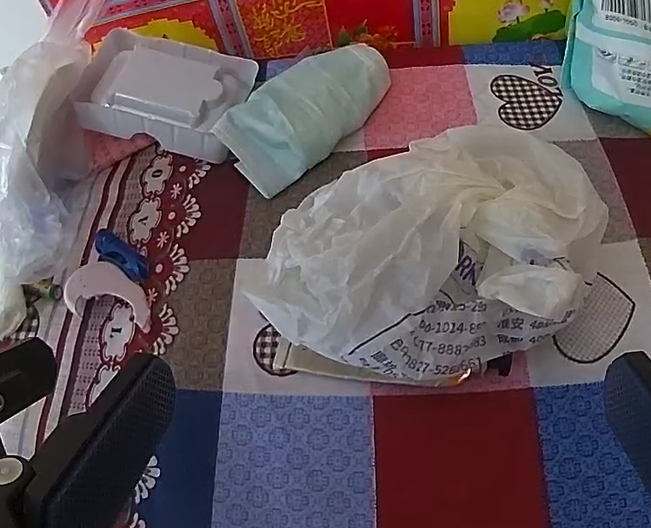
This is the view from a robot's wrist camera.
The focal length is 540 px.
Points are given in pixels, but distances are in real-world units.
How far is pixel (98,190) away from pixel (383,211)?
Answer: 0.22 m
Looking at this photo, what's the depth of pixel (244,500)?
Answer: 0.23 m
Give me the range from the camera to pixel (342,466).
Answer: 0.23 m
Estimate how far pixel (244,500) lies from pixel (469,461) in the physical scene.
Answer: 0.10 m
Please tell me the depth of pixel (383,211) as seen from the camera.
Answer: 0.23 m
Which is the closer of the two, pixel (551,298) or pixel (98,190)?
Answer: Pixel (551,298)
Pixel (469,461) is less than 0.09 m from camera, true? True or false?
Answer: False
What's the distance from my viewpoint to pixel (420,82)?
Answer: 0.35 m
